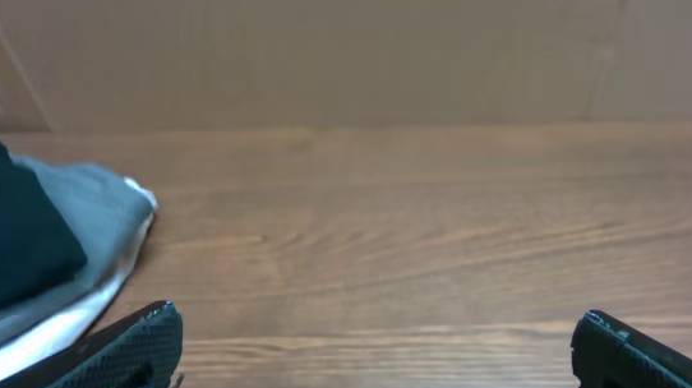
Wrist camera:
Forward distance along the gripper's pointing direction, fingertips to the black fabric located at column 28, row 255? (in millimeters) -> It's 149 millimetres.
how far left-right is the black fabric located at column 28, row 255 relative to the hand
(in millimeters) -> About 232 millimetres left.
